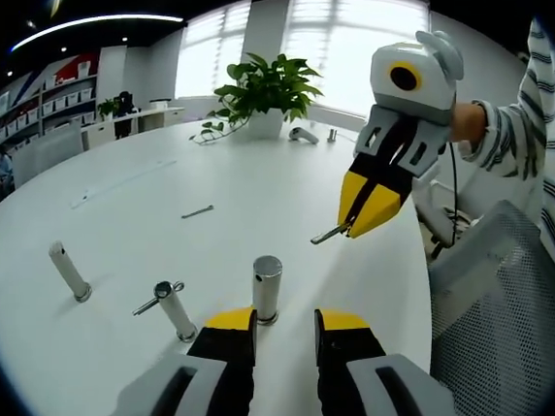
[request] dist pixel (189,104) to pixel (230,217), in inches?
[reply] Looks like 147.7 in.
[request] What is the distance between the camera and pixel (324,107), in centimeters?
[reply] About 214.0 cm from the camera.
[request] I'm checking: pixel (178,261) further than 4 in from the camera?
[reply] yes
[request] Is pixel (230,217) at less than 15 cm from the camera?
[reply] no
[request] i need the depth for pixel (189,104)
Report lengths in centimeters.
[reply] It's roughly 314.0 cm from the lens.
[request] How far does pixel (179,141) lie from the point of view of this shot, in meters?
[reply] Pixel (179,141) sits about 0.669 m away.
